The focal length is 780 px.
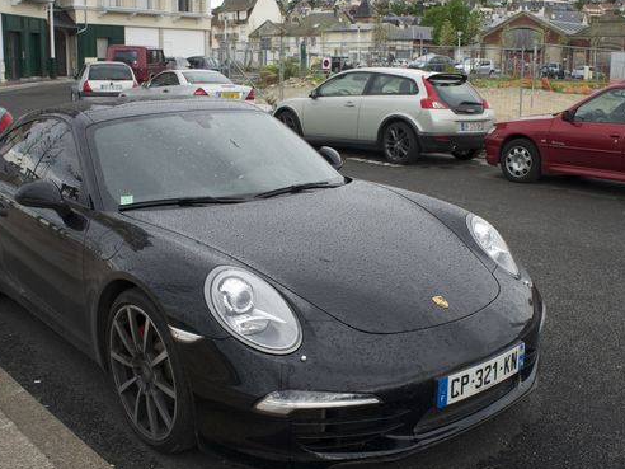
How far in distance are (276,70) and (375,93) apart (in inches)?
1266

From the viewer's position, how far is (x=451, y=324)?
3.05 meters

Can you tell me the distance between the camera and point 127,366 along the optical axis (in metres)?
3.42

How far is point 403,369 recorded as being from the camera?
2.81m

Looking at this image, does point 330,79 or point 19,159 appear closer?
point 19,159

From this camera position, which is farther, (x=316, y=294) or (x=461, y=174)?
(x=461, y=174)

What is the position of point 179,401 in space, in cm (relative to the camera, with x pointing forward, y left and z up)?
(303, 51, -64)

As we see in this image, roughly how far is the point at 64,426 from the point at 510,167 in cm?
840

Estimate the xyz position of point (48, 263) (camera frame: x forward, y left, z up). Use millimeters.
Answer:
(4020, 1336, -148)

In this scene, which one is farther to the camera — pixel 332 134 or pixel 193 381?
pixel 332 134

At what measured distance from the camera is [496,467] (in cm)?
312

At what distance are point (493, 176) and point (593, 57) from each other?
26.3 metres

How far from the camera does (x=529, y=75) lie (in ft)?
116

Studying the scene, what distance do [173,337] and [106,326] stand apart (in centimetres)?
66

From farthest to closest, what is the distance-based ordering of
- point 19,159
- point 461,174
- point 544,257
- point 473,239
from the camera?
point 461,174
point 544,257
point 19,159
point 473,239

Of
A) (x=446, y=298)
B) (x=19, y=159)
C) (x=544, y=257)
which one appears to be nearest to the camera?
(x=446, y=298)

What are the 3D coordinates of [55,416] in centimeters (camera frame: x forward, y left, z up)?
(360, 117, -82)

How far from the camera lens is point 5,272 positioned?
15.3 ft

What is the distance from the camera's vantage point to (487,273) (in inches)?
139

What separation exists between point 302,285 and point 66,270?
1.35 meters

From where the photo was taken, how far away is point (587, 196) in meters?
9.61

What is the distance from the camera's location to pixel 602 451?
3230 mm

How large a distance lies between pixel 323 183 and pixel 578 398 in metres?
1.74
